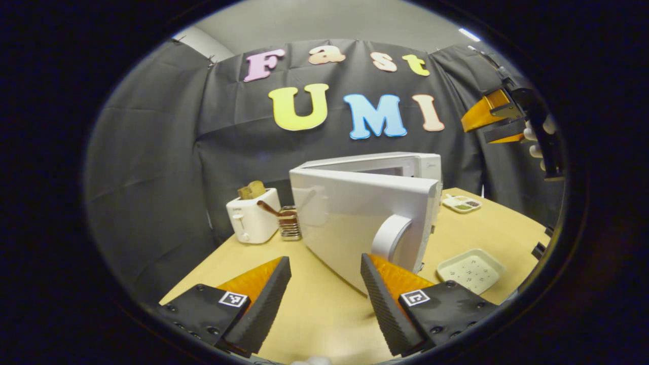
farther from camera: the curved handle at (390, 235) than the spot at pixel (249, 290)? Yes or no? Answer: Yes.
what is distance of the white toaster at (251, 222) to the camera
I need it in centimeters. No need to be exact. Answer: 49 centimeters.
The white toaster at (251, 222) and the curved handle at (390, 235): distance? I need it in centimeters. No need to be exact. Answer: 47 centimeters.
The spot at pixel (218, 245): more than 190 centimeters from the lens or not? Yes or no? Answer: No.
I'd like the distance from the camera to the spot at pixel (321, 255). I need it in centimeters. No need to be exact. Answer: 37 centimeters.
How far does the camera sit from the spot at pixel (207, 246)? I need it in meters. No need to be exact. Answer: 0.69 meters.
